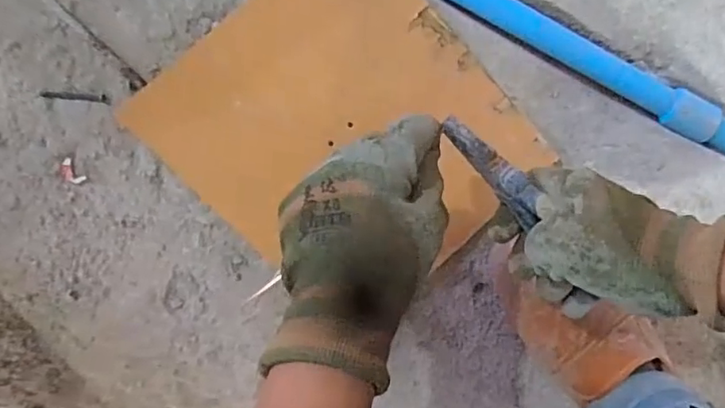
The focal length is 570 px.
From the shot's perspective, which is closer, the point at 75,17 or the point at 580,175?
the point at 580,175

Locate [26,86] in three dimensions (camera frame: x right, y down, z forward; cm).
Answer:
(-24.7, -8.9, 46.4)

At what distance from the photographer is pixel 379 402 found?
50.4 cm

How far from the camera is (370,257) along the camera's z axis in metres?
0.296

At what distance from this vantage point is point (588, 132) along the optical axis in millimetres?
465

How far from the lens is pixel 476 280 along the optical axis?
483mm

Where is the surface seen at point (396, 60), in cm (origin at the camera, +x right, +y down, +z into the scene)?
(2.9, -11.5, 44.7)

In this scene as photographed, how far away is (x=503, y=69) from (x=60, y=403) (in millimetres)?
450

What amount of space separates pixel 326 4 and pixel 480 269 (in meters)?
0.251

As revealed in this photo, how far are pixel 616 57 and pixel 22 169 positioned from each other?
0.476m

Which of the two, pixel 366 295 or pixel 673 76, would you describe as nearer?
pixel 366 295

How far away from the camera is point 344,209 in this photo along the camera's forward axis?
0.989 ft

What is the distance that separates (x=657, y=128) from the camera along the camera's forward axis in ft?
1.473

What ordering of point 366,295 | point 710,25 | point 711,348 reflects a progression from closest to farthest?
point 366,295
point 710,25
point 711,348

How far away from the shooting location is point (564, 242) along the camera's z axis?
0.952 ft

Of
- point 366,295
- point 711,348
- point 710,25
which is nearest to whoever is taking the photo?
point 366,295

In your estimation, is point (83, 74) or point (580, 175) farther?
point (83, 74)

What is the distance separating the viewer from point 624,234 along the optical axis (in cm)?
28.3

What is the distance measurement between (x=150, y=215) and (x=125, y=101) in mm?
90

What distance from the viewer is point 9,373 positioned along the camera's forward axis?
0.501 m

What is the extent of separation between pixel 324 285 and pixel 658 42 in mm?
352

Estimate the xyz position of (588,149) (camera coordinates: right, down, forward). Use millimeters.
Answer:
(198, -47, 469)

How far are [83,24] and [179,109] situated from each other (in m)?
0.093
